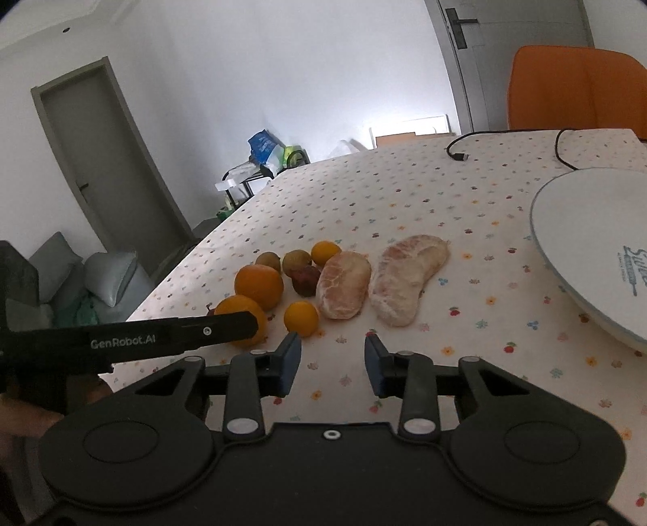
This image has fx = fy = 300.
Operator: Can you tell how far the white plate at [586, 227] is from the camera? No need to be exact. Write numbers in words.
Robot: One hundred seventy-three millimetres.
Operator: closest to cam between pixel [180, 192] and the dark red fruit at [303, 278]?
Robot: The dark red fruit at [303, 278].
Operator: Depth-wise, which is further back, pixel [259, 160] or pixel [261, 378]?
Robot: Pixel [259, 160].
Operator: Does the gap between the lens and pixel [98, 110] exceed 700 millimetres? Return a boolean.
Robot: True
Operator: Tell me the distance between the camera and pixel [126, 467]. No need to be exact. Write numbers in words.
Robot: Thirty-six millimetres.
